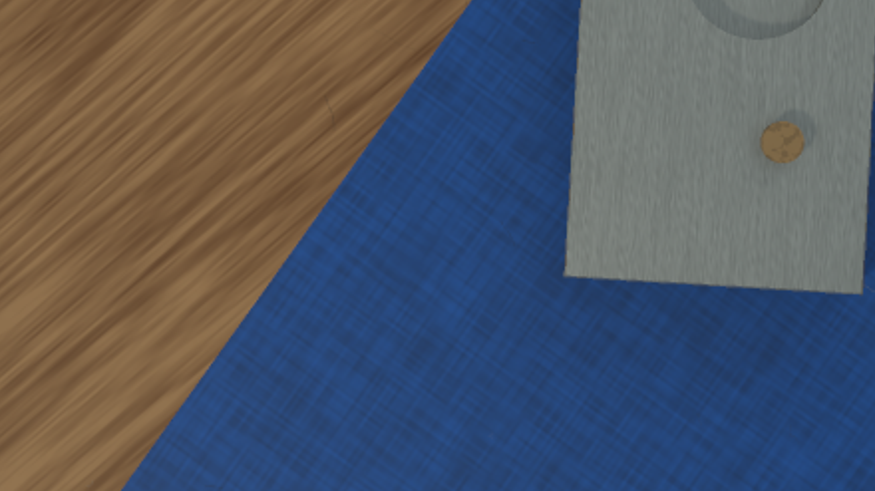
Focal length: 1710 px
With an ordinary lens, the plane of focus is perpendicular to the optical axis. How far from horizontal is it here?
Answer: about 6 degrees
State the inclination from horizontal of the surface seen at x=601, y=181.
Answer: about 0 degrees
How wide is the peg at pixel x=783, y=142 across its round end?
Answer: about 0.5 inches
